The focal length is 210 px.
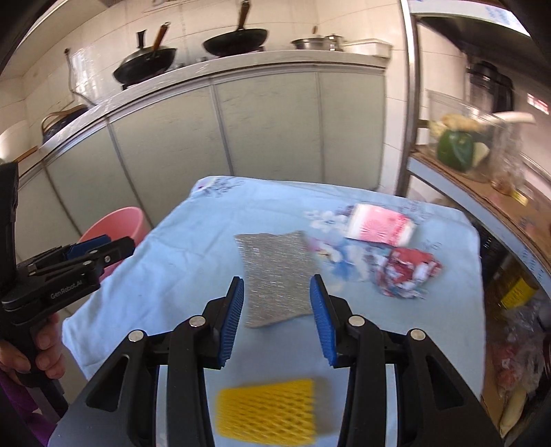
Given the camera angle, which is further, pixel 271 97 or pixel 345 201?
pixel 271 97

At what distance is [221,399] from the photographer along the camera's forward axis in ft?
0.428

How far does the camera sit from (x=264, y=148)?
77.7 cm

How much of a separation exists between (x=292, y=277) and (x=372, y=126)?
942 millimetres

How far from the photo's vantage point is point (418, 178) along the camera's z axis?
40.7cm

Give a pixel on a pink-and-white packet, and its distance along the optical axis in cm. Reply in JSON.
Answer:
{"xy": [378, 225], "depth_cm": 24.7}

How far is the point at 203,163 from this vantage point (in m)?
0.731

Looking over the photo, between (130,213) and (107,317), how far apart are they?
11.26 inches

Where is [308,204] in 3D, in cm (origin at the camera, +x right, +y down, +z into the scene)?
(5.2, -3.7, 34.0)

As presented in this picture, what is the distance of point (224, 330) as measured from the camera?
0.248ft

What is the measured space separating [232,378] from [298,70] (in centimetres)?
86.5

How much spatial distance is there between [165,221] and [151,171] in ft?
1.484

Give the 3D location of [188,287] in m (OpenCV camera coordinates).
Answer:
(-0.112, 0.077, 0.247)

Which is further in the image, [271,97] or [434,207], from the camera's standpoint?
[271,97]

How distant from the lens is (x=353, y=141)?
2.912ft

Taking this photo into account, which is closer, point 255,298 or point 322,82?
point 255,298

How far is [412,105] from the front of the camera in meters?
0.338

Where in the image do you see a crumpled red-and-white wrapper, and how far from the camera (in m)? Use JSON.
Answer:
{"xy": [406, 271], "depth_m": 0.182}

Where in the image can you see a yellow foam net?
[267, 411]

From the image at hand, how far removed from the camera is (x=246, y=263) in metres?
0.256
